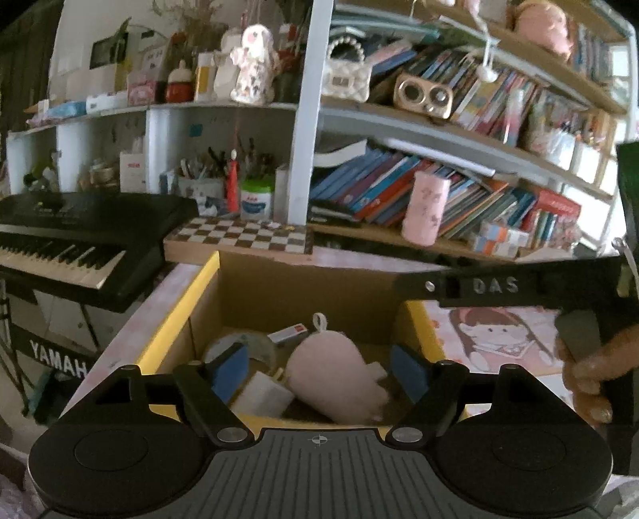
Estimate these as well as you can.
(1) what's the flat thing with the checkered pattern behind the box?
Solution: It looks like a chessboard.
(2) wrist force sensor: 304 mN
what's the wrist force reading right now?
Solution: 304 mN
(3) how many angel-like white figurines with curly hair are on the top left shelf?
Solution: Just one
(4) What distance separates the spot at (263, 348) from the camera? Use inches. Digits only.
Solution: 12.6
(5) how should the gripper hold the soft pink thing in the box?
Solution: Squeeze gently around its body and lift slowly
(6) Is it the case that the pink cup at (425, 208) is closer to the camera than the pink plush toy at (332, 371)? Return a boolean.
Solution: false
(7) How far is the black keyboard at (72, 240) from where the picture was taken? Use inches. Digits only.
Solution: 19.6
